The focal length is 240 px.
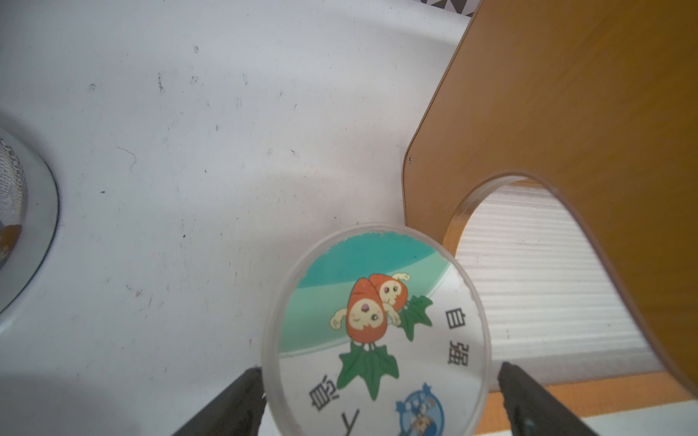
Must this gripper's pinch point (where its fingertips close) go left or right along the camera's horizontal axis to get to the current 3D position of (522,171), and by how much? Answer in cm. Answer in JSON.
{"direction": "right", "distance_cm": 5.6}

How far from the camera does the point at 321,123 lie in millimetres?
219

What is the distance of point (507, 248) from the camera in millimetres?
212

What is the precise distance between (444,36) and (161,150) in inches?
12.98

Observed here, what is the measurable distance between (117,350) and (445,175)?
0.693 feet

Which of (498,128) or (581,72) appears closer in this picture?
(581,72)

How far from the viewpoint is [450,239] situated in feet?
0.458

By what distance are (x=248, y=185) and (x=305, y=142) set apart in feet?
0.192

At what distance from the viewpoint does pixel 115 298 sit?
147 mm

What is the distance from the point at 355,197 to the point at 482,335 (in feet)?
0.445

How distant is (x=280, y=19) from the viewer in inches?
9.83

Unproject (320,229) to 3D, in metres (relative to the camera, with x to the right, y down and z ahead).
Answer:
(-0.036, -0.001, 0.188)

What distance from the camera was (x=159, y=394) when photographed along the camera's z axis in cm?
13.8

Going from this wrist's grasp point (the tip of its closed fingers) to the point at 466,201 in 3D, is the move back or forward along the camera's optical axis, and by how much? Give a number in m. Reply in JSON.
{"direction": "forward", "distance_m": 0.029}

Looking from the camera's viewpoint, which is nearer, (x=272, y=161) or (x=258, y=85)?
(x=272, y=161)

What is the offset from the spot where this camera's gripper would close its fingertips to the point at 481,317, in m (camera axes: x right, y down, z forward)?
(0.047, -0.018, 0.006)

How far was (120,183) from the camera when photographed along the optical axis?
167 millimetres

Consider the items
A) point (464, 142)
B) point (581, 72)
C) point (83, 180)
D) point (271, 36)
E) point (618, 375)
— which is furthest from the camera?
point (271, 36)

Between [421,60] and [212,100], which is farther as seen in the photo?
[421,60]

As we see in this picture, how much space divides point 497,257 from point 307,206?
0.162m

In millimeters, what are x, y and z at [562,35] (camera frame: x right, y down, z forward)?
(61, -59, 77)

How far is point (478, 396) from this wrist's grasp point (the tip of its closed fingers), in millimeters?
42

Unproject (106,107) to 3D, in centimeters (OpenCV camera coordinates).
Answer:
(-19.6, -8.8, 18.4)

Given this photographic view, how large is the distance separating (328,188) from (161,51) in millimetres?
184

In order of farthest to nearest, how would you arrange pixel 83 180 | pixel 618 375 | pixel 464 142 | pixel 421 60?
1. pixel 421 60
2. pixel 618 375
3. pixel 83 180
4. pixel 464 142

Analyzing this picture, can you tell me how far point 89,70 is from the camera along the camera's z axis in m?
0.191

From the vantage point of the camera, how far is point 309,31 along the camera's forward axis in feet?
0.830
